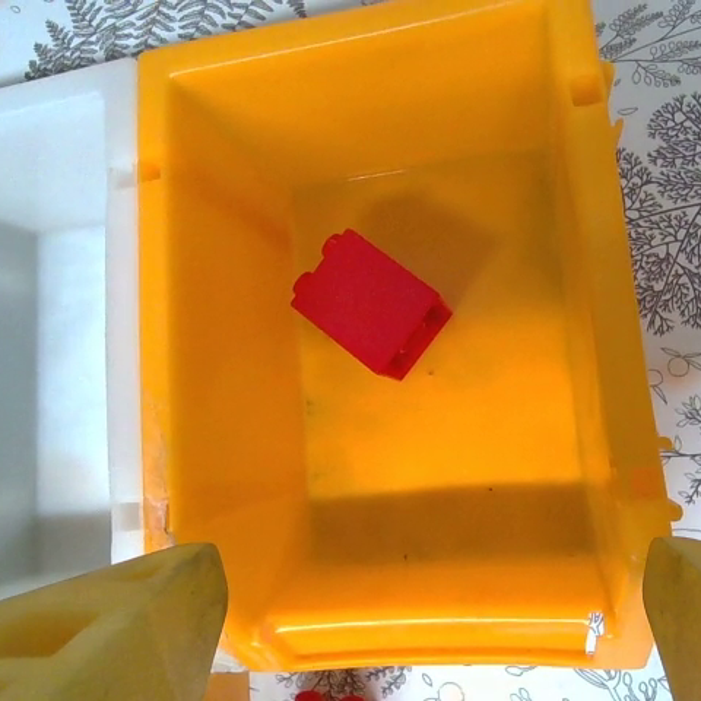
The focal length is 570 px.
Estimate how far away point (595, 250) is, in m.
0.125
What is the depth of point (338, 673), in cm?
20.4
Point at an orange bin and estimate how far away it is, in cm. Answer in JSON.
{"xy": [457, 511], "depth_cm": 19.8}
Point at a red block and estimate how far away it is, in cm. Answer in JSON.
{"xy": [359, 298], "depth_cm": 18.1}
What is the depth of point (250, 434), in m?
0.174
